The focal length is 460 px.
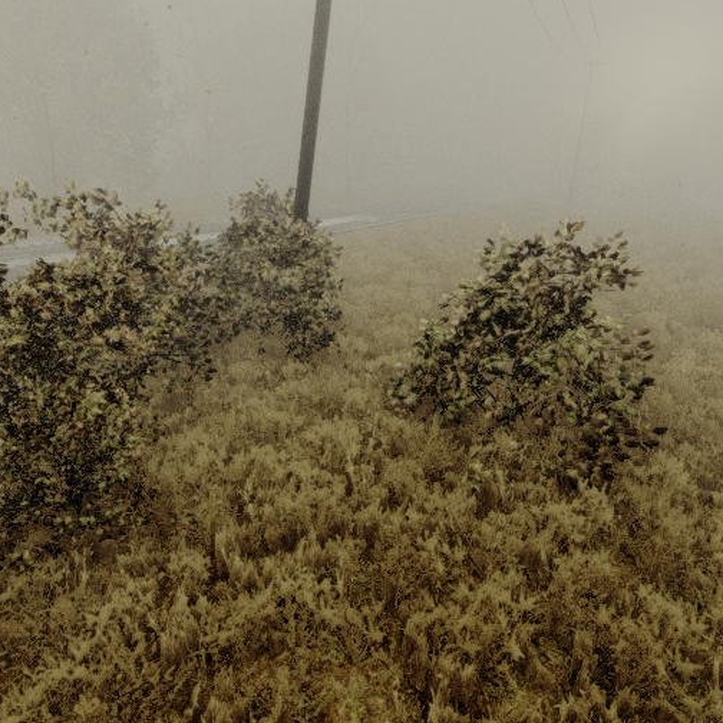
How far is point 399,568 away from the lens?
13.4 feet

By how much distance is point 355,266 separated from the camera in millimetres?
14457

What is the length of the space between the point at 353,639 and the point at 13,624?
8.54 feet

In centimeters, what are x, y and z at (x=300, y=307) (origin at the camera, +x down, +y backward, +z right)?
(-94, -771, -101)

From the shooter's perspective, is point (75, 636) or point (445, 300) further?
point (445, 300)

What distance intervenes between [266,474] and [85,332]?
2356mm

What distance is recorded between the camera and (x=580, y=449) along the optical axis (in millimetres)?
5994

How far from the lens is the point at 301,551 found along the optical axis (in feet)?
14.1

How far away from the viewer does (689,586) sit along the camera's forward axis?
4.15 m

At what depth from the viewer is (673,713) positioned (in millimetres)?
3279

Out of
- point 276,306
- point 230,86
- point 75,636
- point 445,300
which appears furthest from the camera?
point 230,86

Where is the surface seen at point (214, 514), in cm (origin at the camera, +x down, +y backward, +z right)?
(146, -467, -142)

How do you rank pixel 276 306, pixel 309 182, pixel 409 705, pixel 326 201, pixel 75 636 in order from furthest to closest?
pixel 326 201, pixel 309 182, pixel 276 306, pixel 75 636, pixel 409 705

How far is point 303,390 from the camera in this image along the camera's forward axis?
6668mm

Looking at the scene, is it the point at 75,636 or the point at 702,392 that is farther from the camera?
the point at 702,392

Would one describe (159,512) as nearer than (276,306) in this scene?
Yes
